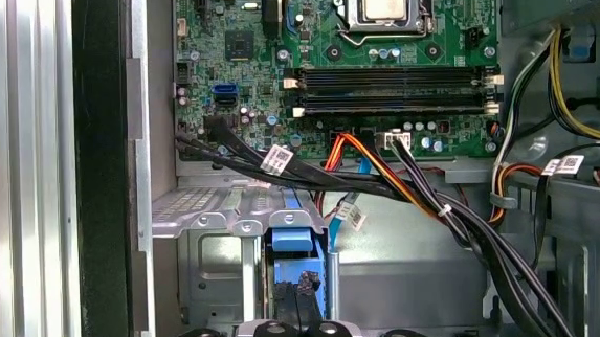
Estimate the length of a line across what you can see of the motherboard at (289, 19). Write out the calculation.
Actual span ≈ 24.4 cm
Endpoints: (175, 20), (495, 18)
Span in pixels = √((495 - 175)² + (20 - 18)²) = 320 px
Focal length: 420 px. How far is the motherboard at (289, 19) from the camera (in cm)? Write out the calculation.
Distance from the camera = focal length · actual span / span in pixels = 420 · 24.4 / 320 = 32.0 cm
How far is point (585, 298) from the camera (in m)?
0.23
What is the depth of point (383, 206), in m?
0.33
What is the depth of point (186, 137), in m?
0.28
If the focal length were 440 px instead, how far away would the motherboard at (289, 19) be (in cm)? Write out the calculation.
Distance from the camera = focal length · actual span / span in pixels = 440 · 24.4 / 320 = 33.5 cm
